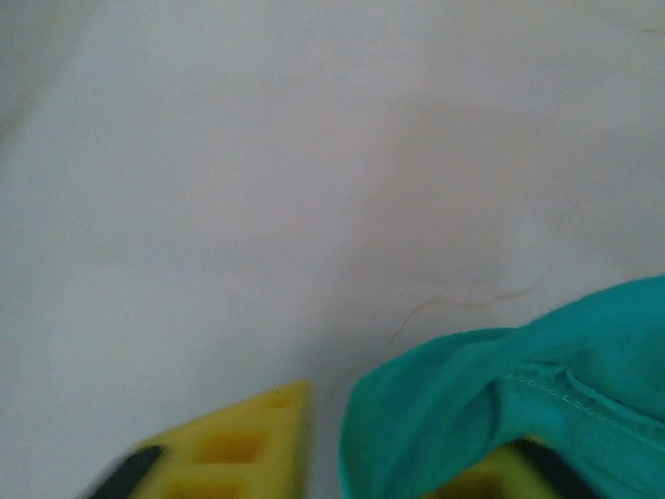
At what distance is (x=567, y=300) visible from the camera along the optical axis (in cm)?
23.0

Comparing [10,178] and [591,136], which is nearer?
[10,178]

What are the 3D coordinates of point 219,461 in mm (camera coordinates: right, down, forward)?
(-19, 36, 69)

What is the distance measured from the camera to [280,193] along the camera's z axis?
0.665 ft

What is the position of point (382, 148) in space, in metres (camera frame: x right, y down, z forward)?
(0.027, -0.055, 0.224)

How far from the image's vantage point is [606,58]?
0.29m

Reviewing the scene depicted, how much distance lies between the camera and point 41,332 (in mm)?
163

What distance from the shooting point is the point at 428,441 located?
7.3 centimetres

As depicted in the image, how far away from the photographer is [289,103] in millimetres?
216

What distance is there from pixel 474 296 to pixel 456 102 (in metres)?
0.12

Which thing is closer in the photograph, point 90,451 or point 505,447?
point 505,447

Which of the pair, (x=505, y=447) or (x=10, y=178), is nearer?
(x=505, y=447)

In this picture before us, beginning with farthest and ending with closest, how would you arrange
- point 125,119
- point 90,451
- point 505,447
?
point 125,119 → point 90,451 → point 505,447

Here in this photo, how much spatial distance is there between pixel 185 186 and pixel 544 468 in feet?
0.58

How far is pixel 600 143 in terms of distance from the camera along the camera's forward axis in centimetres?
26.6

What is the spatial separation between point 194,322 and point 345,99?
0.464 ft

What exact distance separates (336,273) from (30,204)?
13.8cm

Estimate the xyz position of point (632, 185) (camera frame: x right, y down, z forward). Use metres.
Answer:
(0.195, -0.041, 0.264)

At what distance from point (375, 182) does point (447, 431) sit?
0.16 meters

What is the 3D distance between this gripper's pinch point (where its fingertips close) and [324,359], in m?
0.10

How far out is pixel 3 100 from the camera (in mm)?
181

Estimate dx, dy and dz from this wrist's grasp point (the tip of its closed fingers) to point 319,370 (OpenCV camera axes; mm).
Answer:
(-8, 21, 94)

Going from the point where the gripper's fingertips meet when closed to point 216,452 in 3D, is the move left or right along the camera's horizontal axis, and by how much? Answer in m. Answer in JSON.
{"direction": "left", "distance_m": 0.022}

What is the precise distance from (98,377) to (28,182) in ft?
0.29

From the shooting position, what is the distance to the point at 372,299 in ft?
0.66

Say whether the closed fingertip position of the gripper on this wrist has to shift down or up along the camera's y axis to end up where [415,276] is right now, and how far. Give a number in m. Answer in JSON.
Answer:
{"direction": "up", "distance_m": 0.021}

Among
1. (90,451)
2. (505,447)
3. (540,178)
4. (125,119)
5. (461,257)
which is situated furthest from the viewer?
(540,178)
